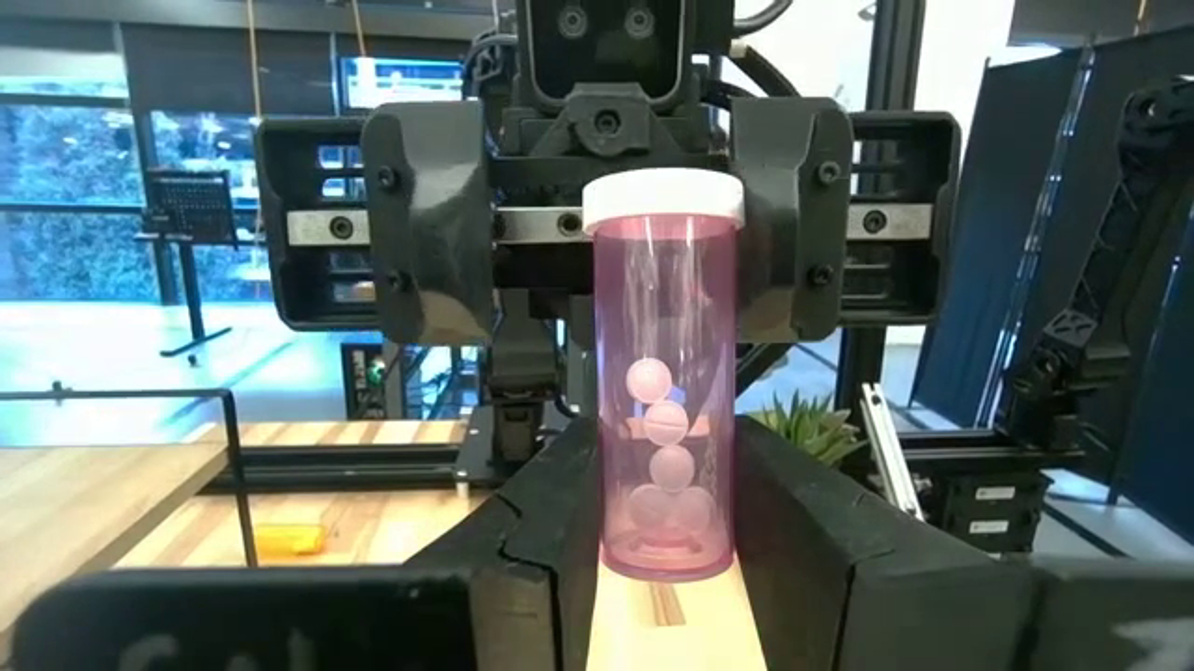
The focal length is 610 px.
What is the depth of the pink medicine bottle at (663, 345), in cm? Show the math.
True size ≈ 6.5 cm
Edge pixels: (663, 170), (663, 580)
Size in the image = 580 − 170 = 410 px
Depth = focal length × true size ÷ size in the image = 610 × 6.5 ÷ 410 = 9.7 cm
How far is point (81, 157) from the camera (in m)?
3.46
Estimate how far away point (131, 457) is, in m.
0.34
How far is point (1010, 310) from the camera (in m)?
2.60
